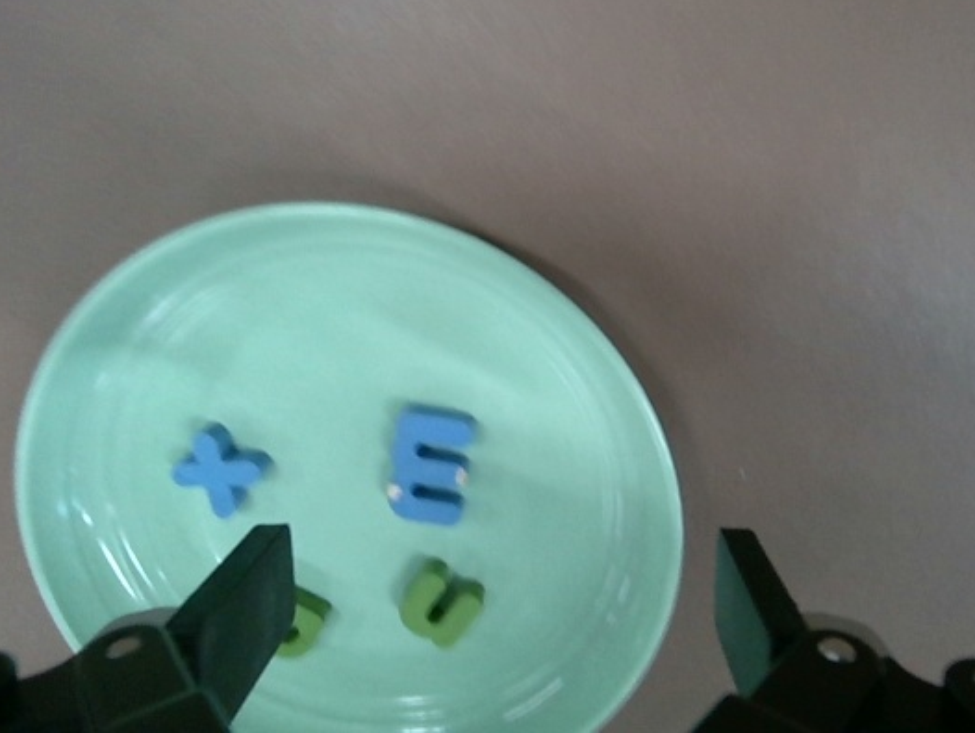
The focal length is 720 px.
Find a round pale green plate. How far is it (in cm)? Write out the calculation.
Position in the image: (340, 288)
Opposite edges: (15, 467), (673, 467)
Size in pixels = 673 - 15 = 658 px
Real size ≈ 19.3 cm
Distance = focal length * real size / size in pixels = 720 * 19.3 / 658 = 21.1 cm
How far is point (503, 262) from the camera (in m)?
0.189
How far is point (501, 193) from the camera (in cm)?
21.4
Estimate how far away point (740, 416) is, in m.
0.228
